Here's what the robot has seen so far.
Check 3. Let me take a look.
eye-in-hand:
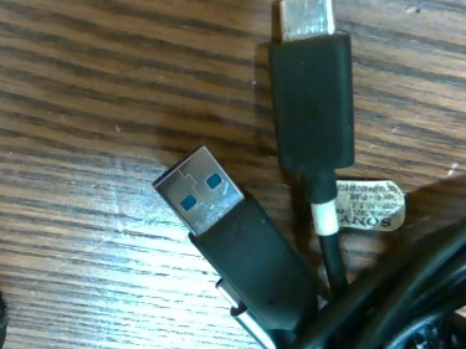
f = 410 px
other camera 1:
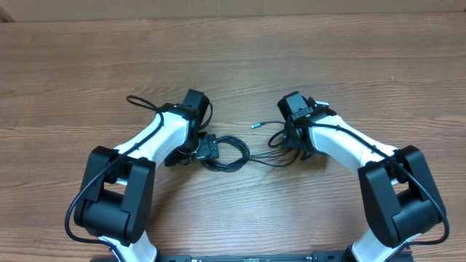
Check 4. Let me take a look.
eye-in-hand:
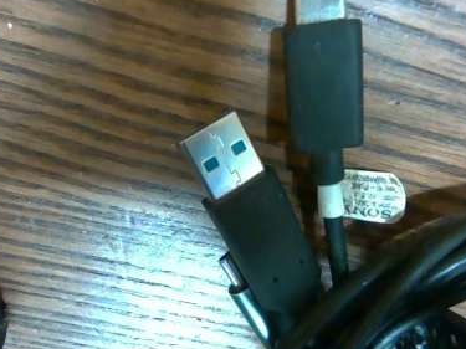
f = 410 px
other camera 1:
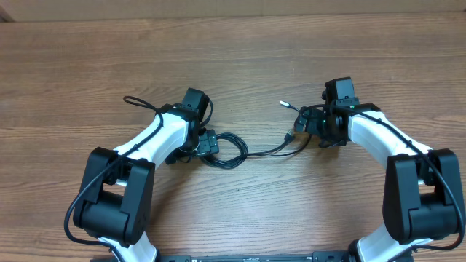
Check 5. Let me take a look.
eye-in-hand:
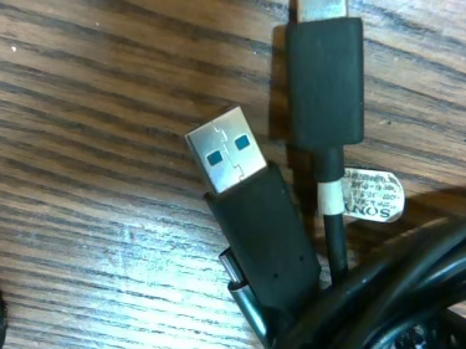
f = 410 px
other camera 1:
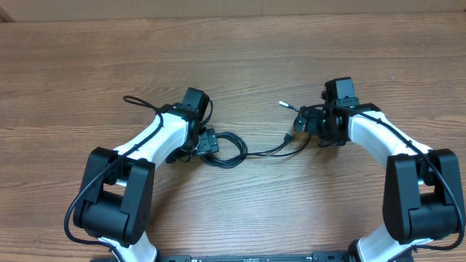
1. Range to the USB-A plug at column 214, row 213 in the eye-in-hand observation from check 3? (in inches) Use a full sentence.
In camera coordinates, the USB-A plug at column 214, row 213 in the eye-in-hand observation from check 3 has a depth of 3.0 in.
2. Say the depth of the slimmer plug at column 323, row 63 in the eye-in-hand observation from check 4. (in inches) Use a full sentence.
Seen from the camera, the slimmer plug at column 323, row 63 in the eye-in-hand observation from check 4 lies at a depth of 2.7 in.
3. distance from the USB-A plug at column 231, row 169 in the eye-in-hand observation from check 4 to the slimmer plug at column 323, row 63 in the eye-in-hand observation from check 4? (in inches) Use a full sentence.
A string stretched from the USB-A plug at column 231, row 169 in the eye-in-hand observation from check 4 to the slimmer plug at column 323, row 63 in the eye-in-hand observation from check 4 would measure 1.0 in.
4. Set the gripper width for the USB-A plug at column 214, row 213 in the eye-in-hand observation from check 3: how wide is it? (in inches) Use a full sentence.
The USB-A plug at column 214, row 213 in the eye-in-hand observation from check 3 is approximately 0.5 in in width.
